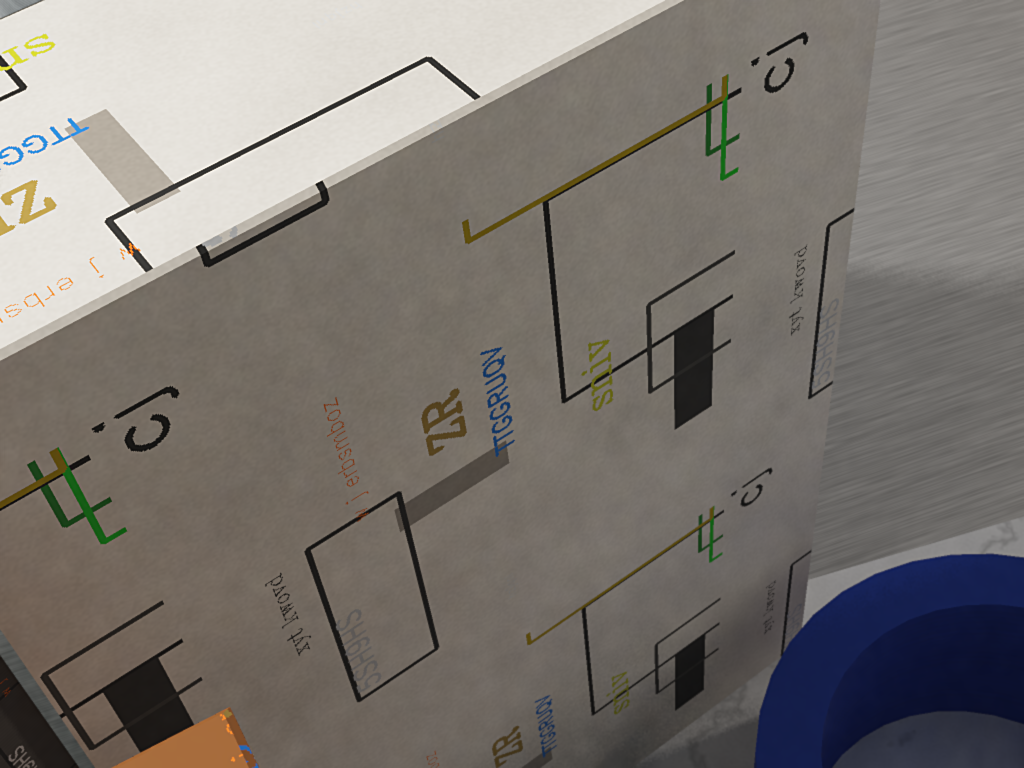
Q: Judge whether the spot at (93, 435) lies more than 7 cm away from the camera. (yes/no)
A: Yes
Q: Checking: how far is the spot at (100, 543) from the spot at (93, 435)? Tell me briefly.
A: The straight-line distance between the spot at (100, 543) and the spot at (93, 435) is 1.9 cm.
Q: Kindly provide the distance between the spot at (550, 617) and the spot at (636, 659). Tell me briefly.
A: The distance from the spot at (550, 617) to the spot at (636, 659) is 4.2 cm.
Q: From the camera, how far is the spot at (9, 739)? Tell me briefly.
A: Seen from the camera, the spot at (9, 739) lies at a depth of 19.8 cm.
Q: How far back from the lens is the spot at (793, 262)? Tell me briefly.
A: In camera coordinates, the spot at (793, 262) has a depth of 24.6 cm.
